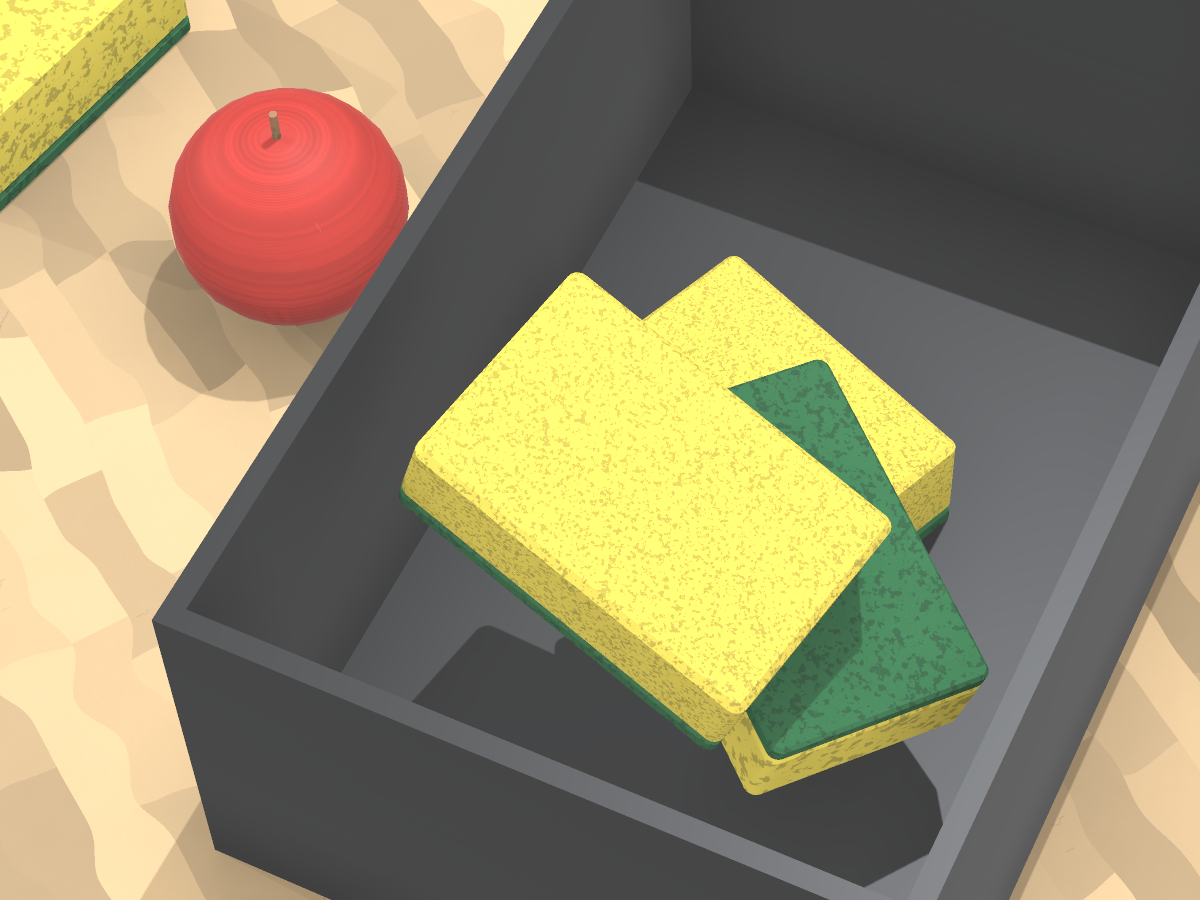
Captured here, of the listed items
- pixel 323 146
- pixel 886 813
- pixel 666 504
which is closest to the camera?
pixel 666 504

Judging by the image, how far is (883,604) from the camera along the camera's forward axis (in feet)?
2.859

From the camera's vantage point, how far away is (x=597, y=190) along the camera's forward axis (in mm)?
999

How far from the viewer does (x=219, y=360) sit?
3.288ft

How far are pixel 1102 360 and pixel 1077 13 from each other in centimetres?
10.7

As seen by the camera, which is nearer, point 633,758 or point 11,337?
point 633,758

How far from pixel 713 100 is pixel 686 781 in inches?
9.46

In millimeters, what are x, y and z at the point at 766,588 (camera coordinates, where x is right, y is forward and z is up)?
(41, 830, -34)

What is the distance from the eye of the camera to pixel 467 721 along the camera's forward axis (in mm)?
927

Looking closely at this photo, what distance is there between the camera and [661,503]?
0.833 meters

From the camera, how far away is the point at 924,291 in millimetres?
1004

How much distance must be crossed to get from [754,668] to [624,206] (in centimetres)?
24.2

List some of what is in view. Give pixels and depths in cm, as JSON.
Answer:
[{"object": "sponge", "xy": [641, 509], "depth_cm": 83.2}]

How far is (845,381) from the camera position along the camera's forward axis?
3.088ft

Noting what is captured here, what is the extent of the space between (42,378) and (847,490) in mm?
278

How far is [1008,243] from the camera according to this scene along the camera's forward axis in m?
1.013

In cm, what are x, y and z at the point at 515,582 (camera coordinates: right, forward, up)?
(-2.1, 84.7, -3.3)

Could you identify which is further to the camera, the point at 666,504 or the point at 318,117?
the point at 318,117
